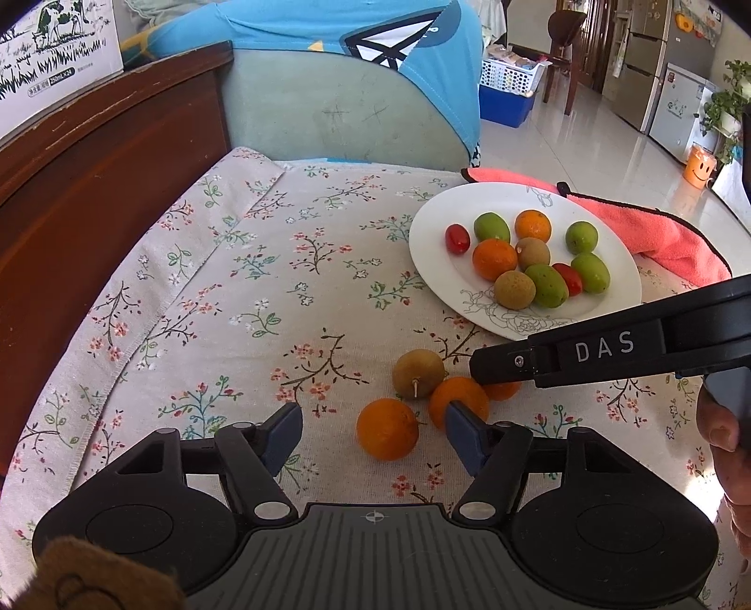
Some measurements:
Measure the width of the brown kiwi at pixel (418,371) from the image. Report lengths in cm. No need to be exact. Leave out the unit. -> 3
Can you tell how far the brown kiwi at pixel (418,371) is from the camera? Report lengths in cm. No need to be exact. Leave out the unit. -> 18
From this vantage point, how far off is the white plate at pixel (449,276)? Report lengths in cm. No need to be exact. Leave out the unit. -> 26
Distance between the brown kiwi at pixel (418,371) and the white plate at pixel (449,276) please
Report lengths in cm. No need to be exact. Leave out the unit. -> 10
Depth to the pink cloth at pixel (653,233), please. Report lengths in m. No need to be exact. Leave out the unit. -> 0.27
